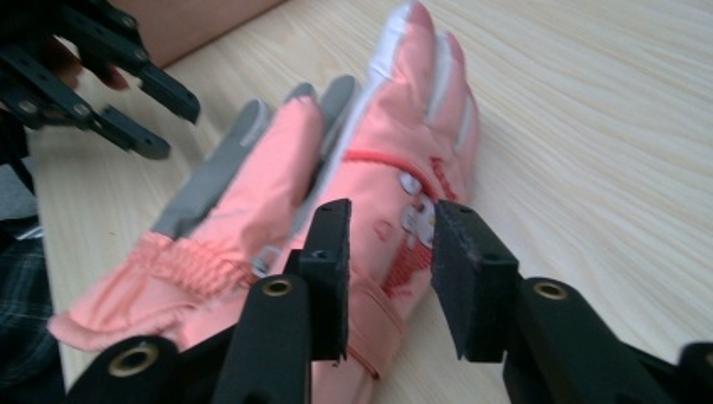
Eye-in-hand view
The distance between the camera and the point at (653, 293) comes out to 0.174 m.
The depth at the pink gloves @ (374, 202) is 0.156 m.
The point at (42, 221) lies at roughly 0.273 m from the camera.
The depth at the point at (244, 174) is 0.195 m.
